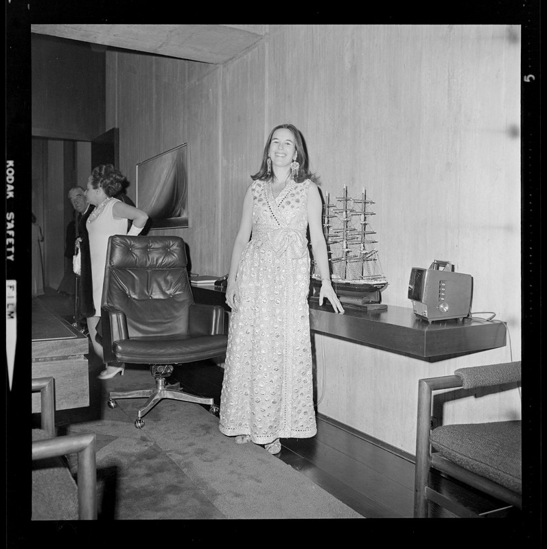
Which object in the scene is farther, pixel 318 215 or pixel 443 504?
pixel 318 215

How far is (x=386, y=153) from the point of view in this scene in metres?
2.46

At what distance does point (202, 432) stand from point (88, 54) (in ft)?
14.4

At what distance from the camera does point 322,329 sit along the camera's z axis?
234 centimetres

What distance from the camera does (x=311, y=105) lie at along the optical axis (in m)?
2.91

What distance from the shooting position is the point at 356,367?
2.69 m

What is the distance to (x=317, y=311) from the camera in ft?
7.78

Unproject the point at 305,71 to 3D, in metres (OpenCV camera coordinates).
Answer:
(0.18, -1.19, 2.94)

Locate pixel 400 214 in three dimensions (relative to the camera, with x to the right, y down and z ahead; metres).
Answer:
(0.61, -0.29, 2.41)

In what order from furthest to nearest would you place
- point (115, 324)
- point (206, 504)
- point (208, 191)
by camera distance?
1. point (208, 191)
2. point (115, 324)
3. point (206, 504)

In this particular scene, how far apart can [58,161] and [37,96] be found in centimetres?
81

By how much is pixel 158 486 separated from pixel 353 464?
2.81ft

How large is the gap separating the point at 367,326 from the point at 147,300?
5.70 feet

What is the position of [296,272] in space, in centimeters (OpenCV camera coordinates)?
(11, -1, 239)

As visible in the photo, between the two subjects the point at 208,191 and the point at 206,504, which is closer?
the point at 206,504

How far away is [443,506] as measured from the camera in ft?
4.86

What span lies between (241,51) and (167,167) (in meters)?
1.52

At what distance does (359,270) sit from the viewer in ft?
8.73

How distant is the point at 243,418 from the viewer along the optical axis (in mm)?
2443

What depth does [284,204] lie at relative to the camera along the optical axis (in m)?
2.40

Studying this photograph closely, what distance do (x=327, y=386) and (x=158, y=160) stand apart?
2.95 metres

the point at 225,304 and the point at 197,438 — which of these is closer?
the point at 197,438

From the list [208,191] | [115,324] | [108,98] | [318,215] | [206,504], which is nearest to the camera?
[206,504]
